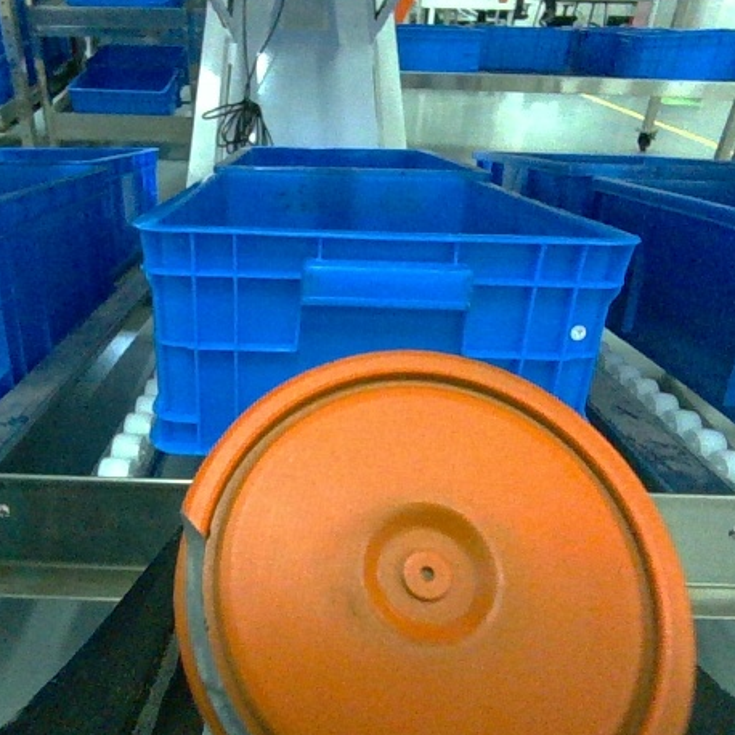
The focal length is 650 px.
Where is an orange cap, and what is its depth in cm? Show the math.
Pixel: (440, 565)
Edges: (204, 548), (673, 548)
Span in the image = 673 - 204 = 469 px
Actual span: about 4.8 cm
Distance = focal length * actual span / span in the image = 650 * 4.8 / 469 = 6.7 cm
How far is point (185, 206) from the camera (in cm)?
52.0
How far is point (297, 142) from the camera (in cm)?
144.6
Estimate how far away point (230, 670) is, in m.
0.064
